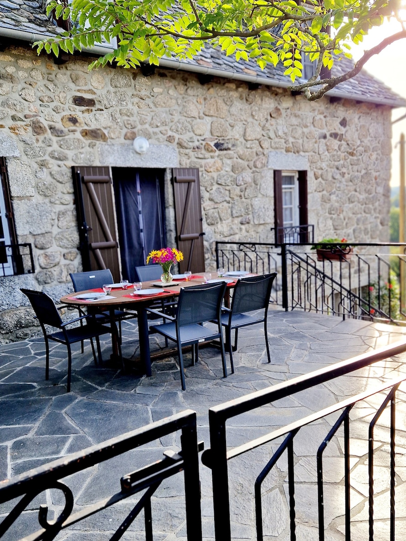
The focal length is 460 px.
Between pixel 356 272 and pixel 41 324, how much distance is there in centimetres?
767

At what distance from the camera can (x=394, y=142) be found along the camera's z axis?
37.1 feet

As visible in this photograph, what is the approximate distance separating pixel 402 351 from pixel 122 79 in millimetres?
5832

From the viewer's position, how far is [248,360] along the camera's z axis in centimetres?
421

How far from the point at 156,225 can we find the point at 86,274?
2.30m

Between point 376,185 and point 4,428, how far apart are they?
9554 millimetres

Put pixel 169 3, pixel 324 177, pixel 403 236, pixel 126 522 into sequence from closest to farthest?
pixel 126 522
pixel 169 3
pixel 324 177
pixel 403 236

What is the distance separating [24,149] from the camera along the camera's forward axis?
5.47m

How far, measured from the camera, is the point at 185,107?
22.8 feet

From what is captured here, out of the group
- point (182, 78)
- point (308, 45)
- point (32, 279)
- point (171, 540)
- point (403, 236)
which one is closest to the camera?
point (171, 540)

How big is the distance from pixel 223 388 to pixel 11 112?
403 cm

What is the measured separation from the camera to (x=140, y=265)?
6.64 metres

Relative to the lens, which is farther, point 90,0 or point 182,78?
point 182,78

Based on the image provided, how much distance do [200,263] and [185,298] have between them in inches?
143

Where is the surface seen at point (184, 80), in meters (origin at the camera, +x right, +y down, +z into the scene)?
(-0.27, -2.74, 6.89)

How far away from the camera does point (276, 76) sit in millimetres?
7992

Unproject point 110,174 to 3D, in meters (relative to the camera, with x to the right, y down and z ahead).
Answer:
(-1.21, -1.25, 6.11)

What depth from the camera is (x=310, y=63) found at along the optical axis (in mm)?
9137

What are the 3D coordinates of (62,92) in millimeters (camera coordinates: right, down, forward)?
(-1712, -2154, 5759)

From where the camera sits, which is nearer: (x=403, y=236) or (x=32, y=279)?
(x=32, y=279)

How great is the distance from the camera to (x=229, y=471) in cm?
232

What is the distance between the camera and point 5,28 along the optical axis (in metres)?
4.96
